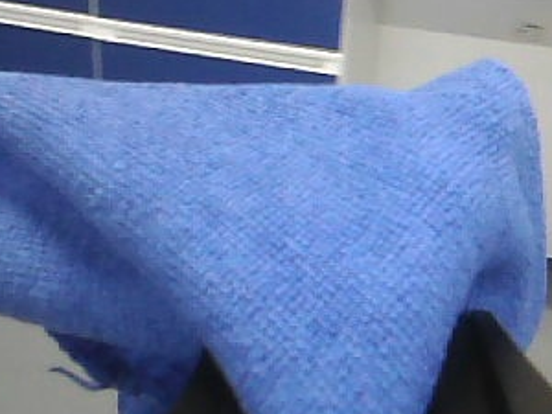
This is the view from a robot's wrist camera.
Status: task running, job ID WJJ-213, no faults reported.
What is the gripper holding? A blue cloth.
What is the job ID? WJJ-213
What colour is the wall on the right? The wall on the right is white or off-white.
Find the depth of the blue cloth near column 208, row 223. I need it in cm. The estimated depth of the blue cloth near column 208, row 223 from the camera is 10.6 centimetres.
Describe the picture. A blue woven cloth fills most of the view, held up by dark gripper fingers at the bottom, with dark blue panels and a pale wall behind it.
